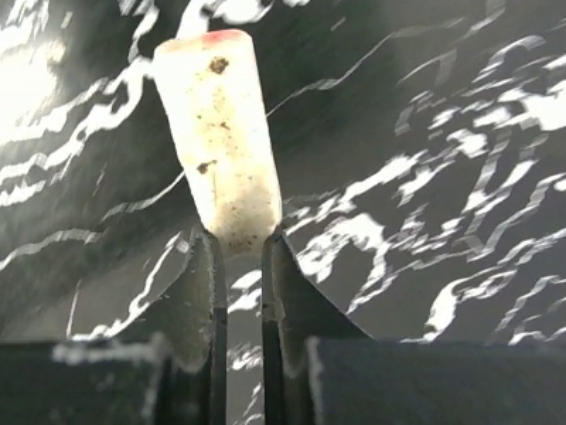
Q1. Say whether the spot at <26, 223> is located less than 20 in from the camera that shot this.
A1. Yes

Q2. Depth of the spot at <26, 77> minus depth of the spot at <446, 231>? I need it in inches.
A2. Approximately -3.9 in

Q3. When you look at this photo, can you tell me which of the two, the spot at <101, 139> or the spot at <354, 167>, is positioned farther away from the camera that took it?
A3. The spot at <354, 167>

